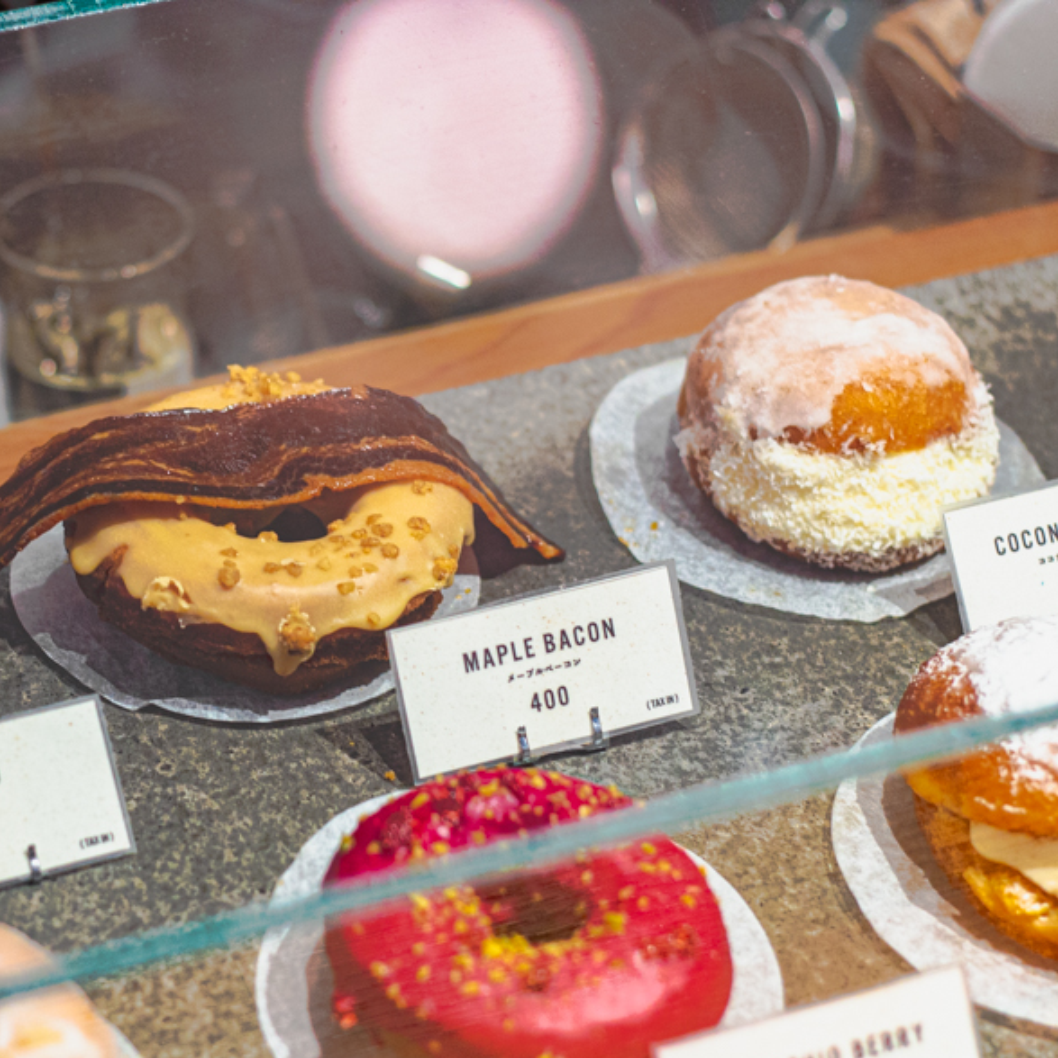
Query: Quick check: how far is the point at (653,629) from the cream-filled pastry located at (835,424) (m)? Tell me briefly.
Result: Straight line: 0.087 m.
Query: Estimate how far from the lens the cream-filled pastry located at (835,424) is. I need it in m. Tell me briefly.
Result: Roughly 0.539 m.
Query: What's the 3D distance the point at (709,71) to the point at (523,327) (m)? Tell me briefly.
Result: About 0.084 m, straight-line.
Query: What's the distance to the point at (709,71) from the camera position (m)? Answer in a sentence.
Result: Its depth is about 0.586 m.
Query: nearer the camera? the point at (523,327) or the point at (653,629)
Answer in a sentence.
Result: It looks like the point at (653,629) is nearer.
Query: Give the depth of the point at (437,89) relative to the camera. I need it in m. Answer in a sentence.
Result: That's 0.564 m.
